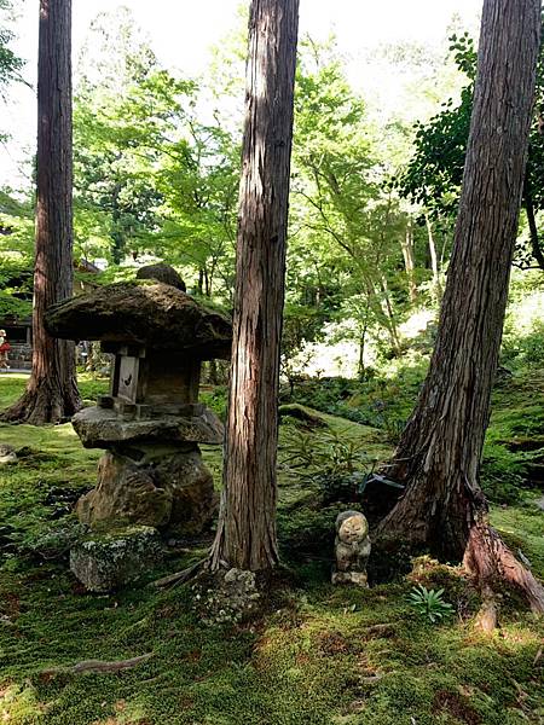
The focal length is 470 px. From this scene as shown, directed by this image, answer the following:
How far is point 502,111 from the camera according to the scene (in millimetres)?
2846

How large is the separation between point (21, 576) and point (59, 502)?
1.31 meters

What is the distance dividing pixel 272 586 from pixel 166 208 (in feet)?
34.1

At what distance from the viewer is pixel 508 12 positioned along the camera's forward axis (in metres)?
2.89

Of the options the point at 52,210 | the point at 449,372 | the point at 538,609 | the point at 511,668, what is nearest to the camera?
the point at 511,668

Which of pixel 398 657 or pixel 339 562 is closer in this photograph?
pixel 398 657

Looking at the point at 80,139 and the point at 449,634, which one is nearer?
the point at 449,634

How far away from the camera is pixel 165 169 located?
34.3 feet

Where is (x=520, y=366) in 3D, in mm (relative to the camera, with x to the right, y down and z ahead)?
(5113, 87, 9742)

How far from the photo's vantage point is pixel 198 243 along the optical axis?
10.9 m

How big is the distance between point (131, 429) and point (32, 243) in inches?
333

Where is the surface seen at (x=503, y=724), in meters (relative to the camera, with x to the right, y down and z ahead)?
(0.85, 1.33, 1.74)

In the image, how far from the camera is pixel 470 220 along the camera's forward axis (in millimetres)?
2889

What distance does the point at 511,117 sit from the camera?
112 inches

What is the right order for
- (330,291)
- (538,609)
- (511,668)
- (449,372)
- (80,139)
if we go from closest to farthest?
(511,668) → (538,609) → (449,372) → (80,139) → (330,291)

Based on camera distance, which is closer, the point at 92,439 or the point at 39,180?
the point at 92,439

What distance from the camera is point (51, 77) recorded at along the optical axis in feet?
21.9

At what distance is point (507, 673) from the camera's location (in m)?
2.00

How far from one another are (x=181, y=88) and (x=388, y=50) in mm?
16509

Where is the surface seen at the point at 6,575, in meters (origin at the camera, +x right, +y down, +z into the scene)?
(-1.58, 1.27, 2.82)

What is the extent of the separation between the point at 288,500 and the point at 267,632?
195 centimetres

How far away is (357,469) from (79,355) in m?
16.1

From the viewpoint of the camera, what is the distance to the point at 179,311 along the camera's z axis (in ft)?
9.93
